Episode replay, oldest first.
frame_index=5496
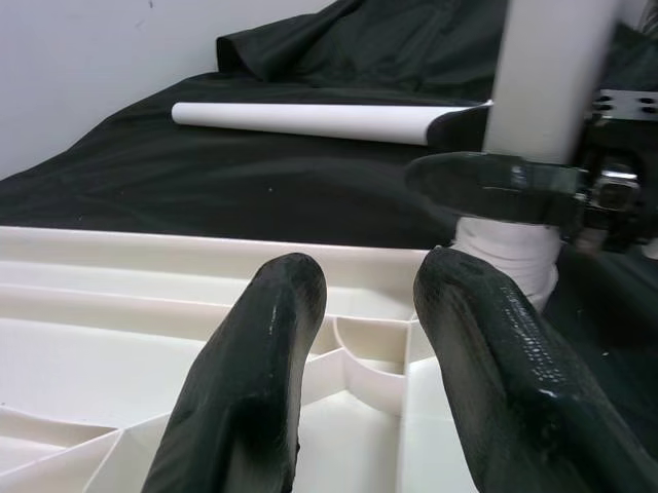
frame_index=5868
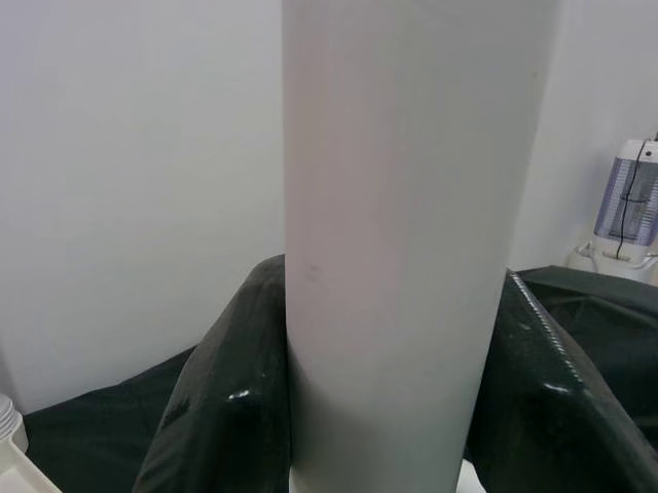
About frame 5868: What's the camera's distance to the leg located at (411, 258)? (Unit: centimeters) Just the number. 5.4
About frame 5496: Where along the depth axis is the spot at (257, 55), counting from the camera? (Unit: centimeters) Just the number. 61.8
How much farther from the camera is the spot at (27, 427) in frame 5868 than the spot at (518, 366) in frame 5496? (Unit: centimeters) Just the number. 36.7
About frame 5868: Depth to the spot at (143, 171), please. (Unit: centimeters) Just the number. 44.4
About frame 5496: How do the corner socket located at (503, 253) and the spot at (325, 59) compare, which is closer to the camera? corner socket located at (503, 253)
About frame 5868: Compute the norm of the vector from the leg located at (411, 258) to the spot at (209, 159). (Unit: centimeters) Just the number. 46.5
